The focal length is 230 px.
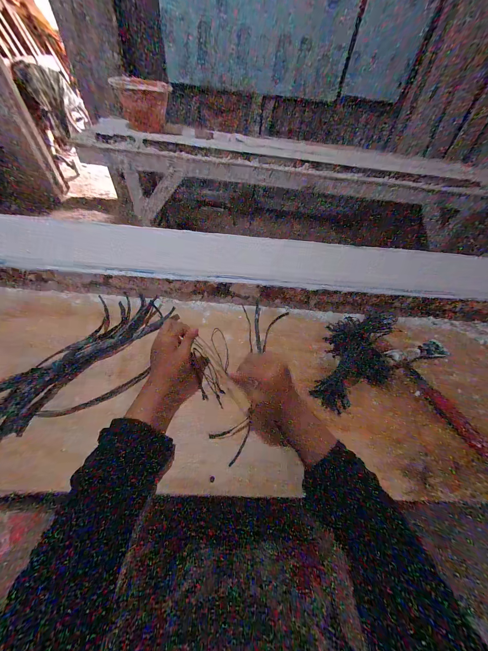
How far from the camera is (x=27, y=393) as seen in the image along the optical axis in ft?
1.235

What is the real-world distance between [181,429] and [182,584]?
0.565 feet

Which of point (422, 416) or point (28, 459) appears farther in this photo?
point (422, 416)

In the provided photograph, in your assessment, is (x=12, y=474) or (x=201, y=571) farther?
(x=12, y=474)

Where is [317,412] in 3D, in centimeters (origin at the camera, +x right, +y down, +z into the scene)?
(13.1, 15.4, 41.0)

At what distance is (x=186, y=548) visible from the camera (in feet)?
0.977

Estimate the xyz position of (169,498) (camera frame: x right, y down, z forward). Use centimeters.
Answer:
(-10.3, 24.0, 32.2)

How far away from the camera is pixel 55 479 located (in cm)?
32.7

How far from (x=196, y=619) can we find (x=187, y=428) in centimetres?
20.4

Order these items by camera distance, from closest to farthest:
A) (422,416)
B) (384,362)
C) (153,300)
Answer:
1. (422,416)
2. (384,362)
3. (153,300)

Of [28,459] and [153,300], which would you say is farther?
[153,300]

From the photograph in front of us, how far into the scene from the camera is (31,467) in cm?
32.7

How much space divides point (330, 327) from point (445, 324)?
0.284 m

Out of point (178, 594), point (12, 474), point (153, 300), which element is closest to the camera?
point (178, 594)

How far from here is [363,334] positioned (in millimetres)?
489

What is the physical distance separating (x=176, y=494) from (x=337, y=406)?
29.5cm

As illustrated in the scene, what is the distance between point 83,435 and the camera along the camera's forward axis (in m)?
0.364

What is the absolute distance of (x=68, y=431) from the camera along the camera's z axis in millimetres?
362

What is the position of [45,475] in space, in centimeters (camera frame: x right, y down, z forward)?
(-28.1, 21.2, 32.7)

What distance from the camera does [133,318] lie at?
501mm

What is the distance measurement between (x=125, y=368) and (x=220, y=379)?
0.184 meters

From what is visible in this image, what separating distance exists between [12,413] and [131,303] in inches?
10.60

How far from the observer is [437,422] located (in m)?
0.383
